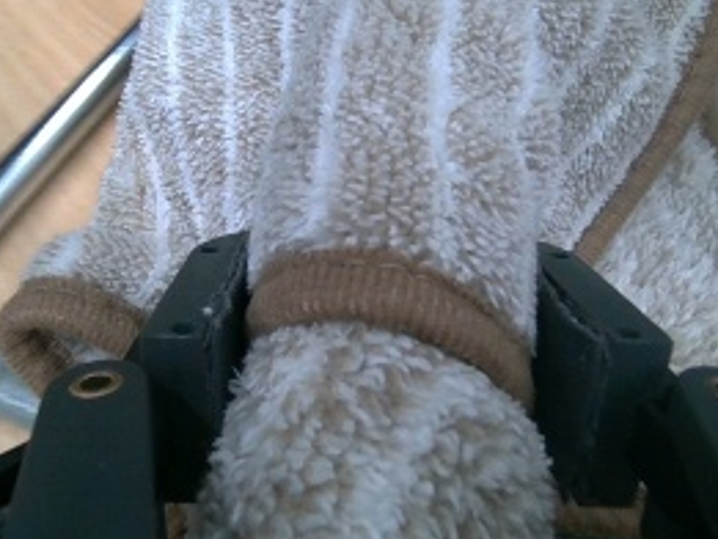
The segment joining the bunched towel at pixel (408,111) and the point at (700,100) has a length of 2.9 in.
Between the bunched towel at pixel (408,111) and the round metal bar at pixel (23,152), the one more in the foreground is the bunched towel.
The camera sees the point at (257,471) at a depth of 2.5 in.
The vector from the point at (262,444) to the round metal bar at pixel (23,152) has a length of 4.4 in.
The range from the camera to the point at (700,100) is 5.0 in.
